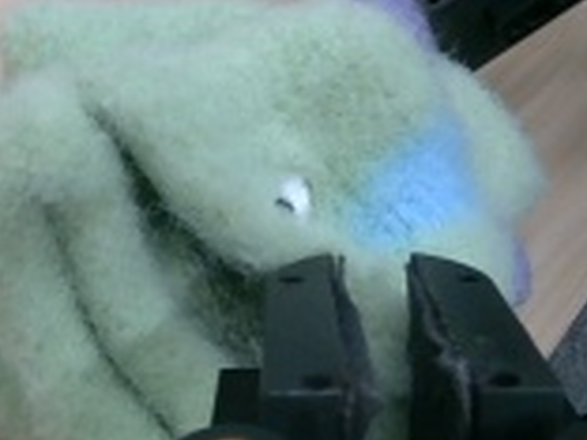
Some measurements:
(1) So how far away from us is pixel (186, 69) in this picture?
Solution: 109 millimeters
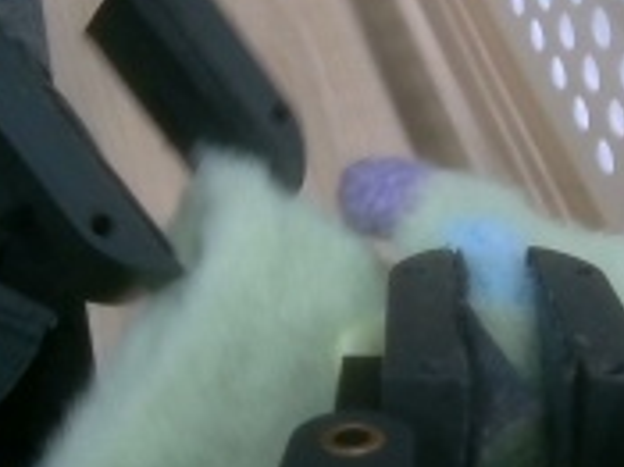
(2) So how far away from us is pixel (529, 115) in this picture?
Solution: 229 millimeters
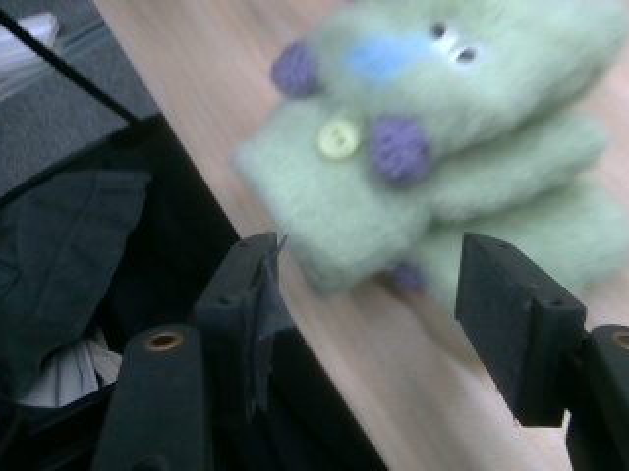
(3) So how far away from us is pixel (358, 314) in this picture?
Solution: 135 millimeters
